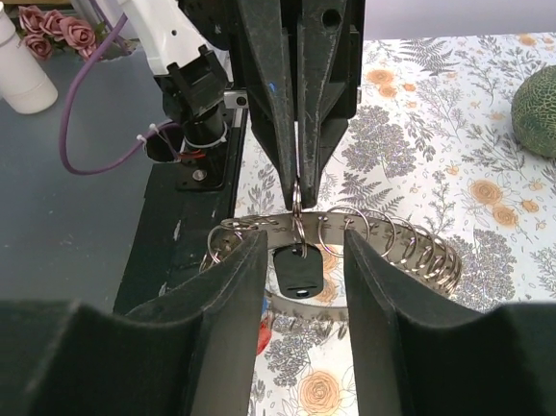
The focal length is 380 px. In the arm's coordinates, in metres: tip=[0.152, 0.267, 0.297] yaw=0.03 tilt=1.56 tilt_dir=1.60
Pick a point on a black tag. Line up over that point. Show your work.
Black tag: pixel (298, 272)
Where the gripper would land: (307, 269)
Gap right in the picture: about -0.004 m
Gap up in the picture: about 0.001 m
Picture right, in the arm's axes = (cos(yaw), sin(yaw)) = (cos(0.03), sin(0.03)) = (1.000, 0.030)
Picture up, in the arm's axes = (-sin(yaw), cos(yaw)) = (-0.030, 1.000)
Move = gap right * picture right + gap up * picture up = -0.004 * (1.000, 0.030) + 0.001 * (-0.030, 1.000) = (-0.004, 0.001) m
New position = tip + move = (0.152, 0.267) + (-0.004, 0.001) = (0.148, 0.268) m
Length of the move = sqrt((-0.004)^2 + 0.001^2) = 0.004 m
Already lined up (within 0.02 m)? 0.004 < 0.02, so yes
